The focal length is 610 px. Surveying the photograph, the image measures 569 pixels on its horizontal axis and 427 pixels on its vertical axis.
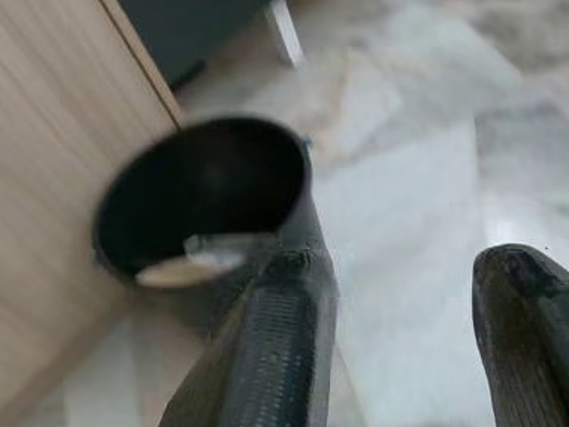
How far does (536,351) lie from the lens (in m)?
0.067

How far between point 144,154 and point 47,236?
0.171m

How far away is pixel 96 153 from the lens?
0.865m

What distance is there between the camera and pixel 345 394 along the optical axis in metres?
0.851

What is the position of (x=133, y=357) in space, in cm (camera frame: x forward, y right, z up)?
(100.9, -23.8, -23.2)

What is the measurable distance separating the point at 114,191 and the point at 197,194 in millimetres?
141

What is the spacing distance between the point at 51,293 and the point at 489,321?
2.980 feet

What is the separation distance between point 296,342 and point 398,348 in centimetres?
84.2

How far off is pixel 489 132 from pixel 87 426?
0.844m

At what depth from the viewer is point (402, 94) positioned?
1.244 m

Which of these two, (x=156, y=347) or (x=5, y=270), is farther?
(x=156, y=347)

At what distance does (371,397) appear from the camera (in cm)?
83.6

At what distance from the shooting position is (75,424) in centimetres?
97.1

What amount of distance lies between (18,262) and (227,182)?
0.309 m

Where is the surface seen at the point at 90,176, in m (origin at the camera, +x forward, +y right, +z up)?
(0.874, -0.263, 0.050)

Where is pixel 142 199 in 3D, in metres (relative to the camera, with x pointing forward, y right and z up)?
(0.908, -0.201, 0.021)

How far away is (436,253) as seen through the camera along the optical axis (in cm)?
95.6

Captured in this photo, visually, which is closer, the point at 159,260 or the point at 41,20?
the point at 41,20

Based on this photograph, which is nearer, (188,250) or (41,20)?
(41,20)

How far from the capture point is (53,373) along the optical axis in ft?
3.224

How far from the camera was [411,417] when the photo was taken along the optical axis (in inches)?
31.55
